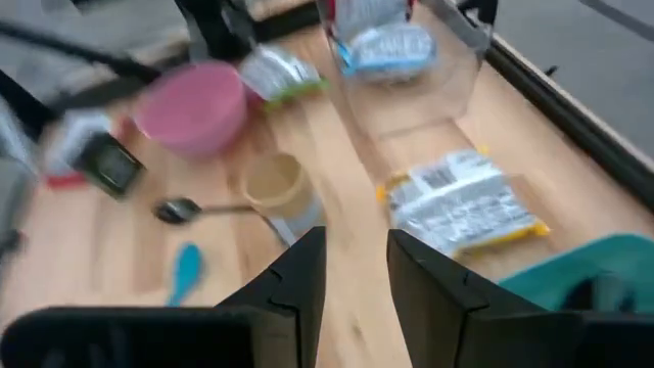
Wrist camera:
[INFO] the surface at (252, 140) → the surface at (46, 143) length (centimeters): 41
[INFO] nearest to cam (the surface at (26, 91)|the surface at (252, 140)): surface at (252, 140)
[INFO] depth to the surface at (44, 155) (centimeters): 57
